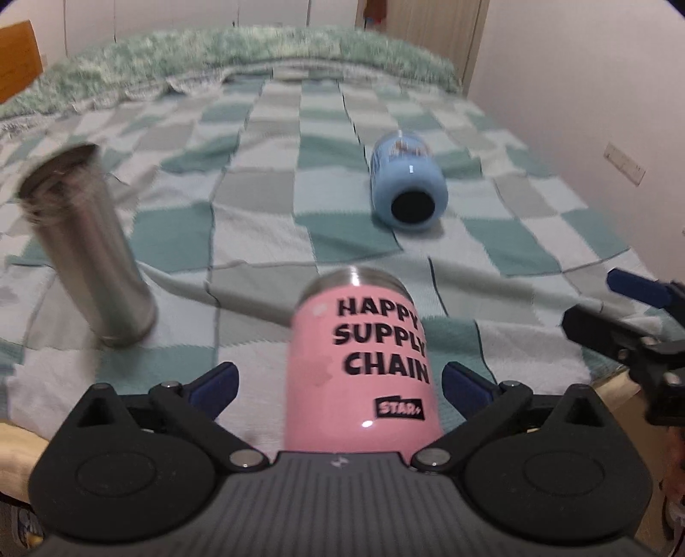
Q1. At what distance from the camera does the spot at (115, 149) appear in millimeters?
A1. That's 432 mm.

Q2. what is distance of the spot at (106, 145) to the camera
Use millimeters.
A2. I'd say 450 mm.

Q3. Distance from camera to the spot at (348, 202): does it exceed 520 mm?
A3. Nope.

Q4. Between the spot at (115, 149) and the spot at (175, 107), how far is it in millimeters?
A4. Straight line: 233 mm.

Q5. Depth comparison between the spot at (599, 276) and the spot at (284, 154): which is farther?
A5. Probably the spot at (284, 154).

